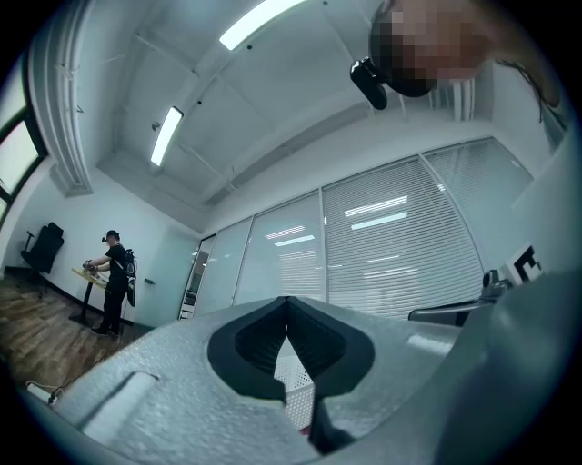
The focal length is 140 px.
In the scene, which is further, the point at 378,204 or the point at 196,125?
the point at 196,125

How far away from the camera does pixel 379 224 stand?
0.961 metres

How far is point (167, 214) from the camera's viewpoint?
2.554m

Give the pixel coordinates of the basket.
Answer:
[297,392]

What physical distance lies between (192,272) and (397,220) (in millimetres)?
3770

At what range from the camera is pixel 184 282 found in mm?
2552

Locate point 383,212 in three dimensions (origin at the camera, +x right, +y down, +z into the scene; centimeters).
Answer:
(74.6, -15.0, 98.1)

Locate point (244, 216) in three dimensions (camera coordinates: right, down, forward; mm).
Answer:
(-775, -249, 2218)

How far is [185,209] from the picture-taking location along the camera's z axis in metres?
2.967

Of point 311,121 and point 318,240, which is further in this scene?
point 311,121

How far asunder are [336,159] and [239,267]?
72.77 inches

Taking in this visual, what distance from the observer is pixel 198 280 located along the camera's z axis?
2.812 m

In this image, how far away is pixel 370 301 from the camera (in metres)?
0.773

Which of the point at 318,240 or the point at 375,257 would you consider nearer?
the point at 375,257

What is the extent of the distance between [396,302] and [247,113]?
276.2 centimetres

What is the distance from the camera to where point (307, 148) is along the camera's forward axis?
2.086 m

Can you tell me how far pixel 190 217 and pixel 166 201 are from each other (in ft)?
2.330

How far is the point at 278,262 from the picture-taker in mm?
1369
